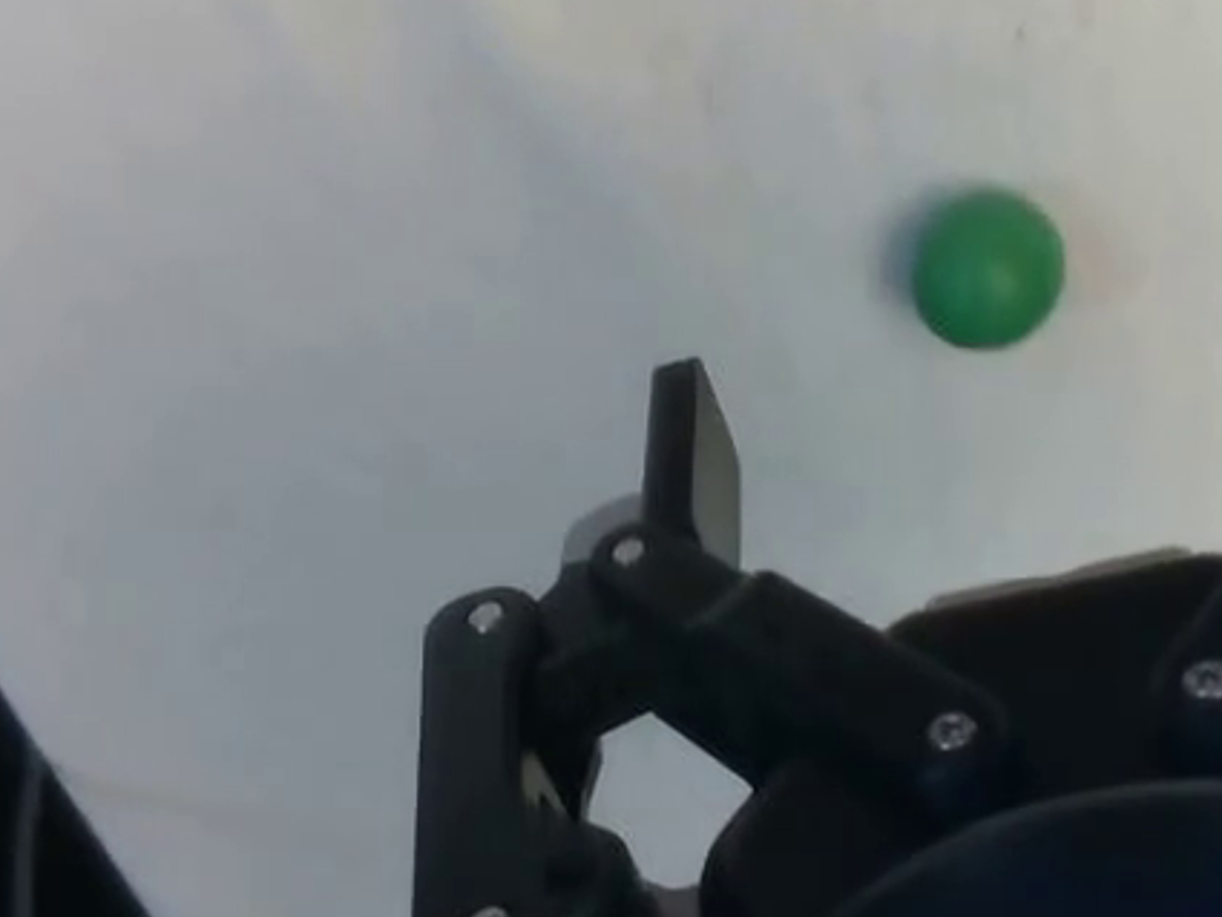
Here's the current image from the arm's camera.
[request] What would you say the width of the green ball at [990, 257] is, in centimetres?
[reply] ~3.9 cm
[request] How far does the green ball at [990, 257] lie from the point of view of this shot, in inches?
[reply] ~17.7 in
